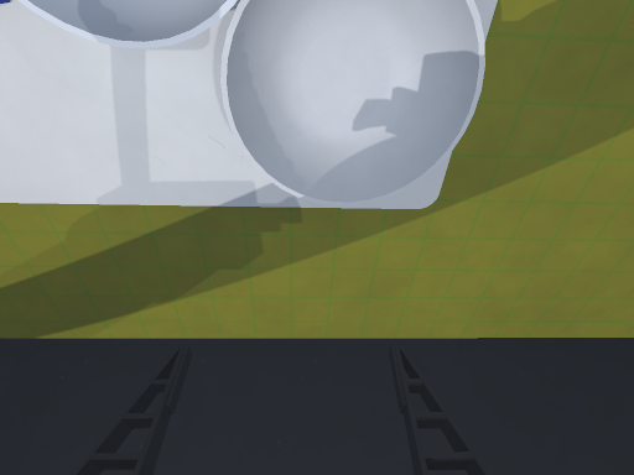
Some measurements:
(1) how far do I still have to push forward to be even with pixel (518, 9)
Give it in centimetres. Round it.
Solution: 17
(2) gripper has to go right for pixel (518, 9)? Reply YES or NO.
Solution: YES
(3) Left or right of the claw is the bowl seen at (351, 92)?
Solution: right
(4) how far left-right is pixel (348, 243) relative to the hand
Give it in centimetres. Round it.
Solution: right by 4
